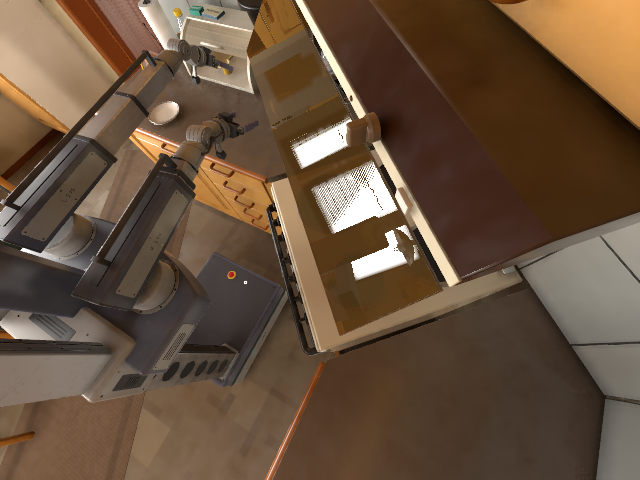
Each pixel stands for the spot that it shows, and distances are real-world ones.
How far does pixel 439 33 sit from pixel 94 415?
2.223 m

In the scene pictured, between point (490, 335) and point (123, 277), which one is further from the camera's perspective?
point (490, 335)

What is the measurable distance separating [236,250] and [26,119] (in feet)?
7.717

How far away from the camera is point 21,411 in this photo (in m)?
1.543

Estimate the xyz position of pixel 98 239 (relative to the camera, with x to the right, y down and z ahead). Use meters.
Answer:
(-0.661, -0.001, 0.777)

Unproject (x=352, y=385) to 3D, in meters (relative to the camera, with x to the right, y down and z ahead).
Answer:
(0.082, 0.367, 0.656)

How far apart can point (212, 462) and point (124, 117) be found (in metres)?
1.625

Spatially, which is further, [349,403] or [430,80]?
[349,403]

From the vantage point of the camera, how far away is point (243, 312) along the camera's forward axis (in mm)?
1381

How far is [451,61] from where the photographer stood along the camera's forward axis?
0.684 feet

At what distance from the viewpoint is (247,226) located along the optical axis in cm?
188.9

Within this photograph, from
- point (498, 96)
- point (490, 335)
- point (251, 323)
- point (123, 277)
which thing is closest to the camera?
point (498, 96)

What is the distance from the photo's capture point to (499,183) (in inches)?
6.46

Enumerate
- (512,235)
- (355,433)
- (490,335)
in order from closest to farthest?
(512,235)
(355,433)
(490,335)

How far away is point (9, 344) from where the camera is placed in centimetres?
45.9

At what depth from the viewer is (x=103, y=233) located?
2.573 ft

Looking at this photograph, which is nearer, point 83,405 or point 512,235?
point 512,235

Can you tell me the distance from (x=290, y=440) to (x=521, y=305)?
2.235 feet

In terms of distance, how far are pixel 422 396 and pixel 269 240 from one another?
138.9 cm

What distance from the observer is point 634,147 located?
0.161m

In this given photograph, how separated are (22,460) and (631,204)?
8.364 ft

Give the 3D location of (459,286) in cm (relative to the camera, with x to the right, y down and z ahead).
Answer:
(38.9, 13.0, 72.5)

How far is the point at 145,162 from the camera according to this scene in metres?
2.238
